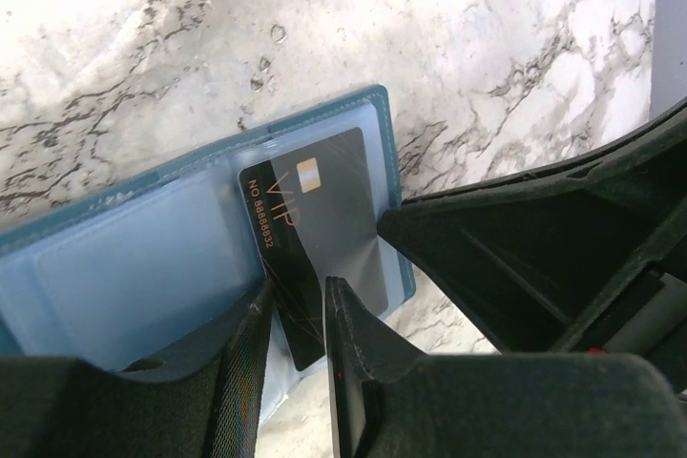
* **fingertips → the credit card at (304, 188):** 1.4 inches.
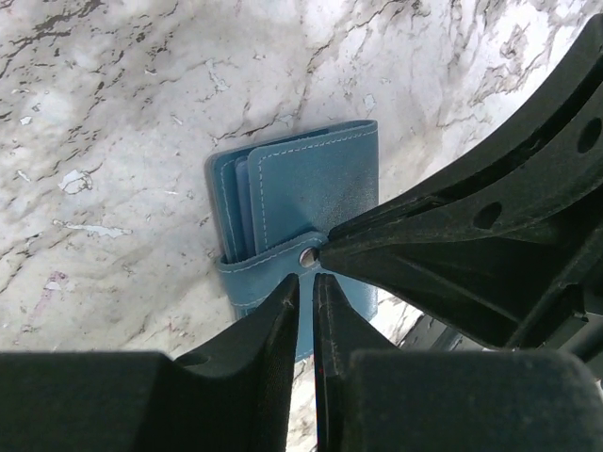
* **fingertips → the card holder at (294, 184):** 1.5 inches.
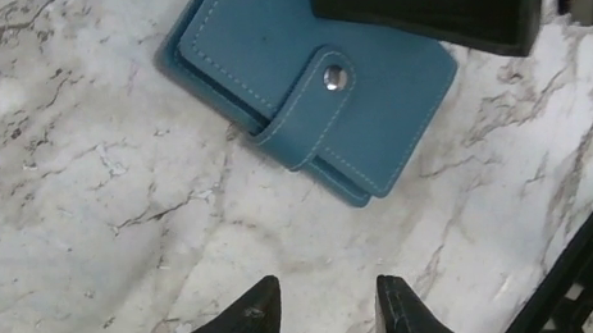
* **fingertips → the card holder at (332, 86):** 3.5 inches.
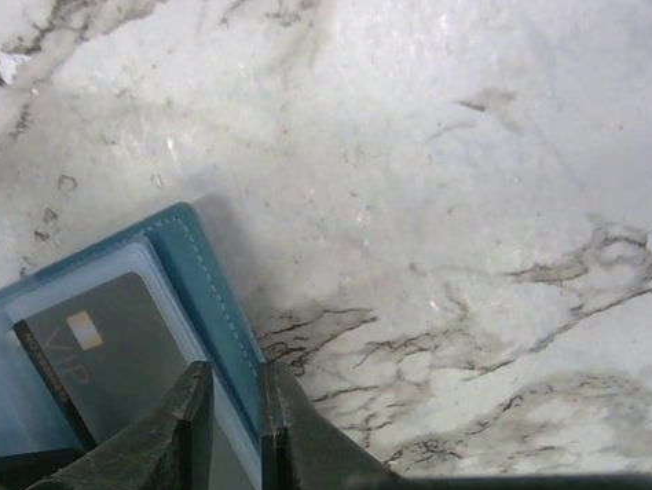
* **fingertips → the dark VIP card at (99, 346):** 2.0 inches.
